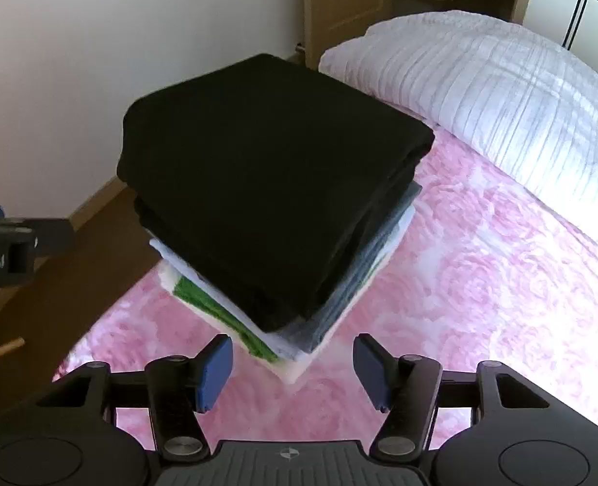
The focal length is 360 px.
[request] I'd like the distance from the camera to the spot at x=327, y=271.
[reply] 24.7 centimetres
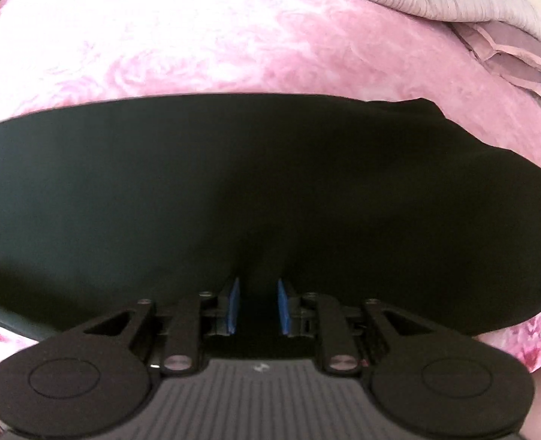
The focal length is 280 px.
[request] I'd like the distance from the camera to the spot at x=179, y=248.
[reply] 16.4 centimetres
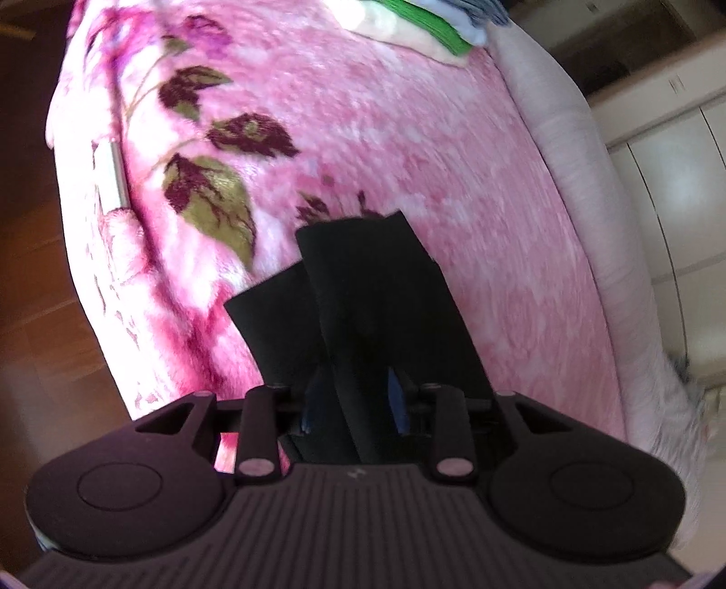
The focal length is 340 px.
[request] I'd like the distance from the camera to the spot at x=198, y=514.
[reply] 4.3 centimetres
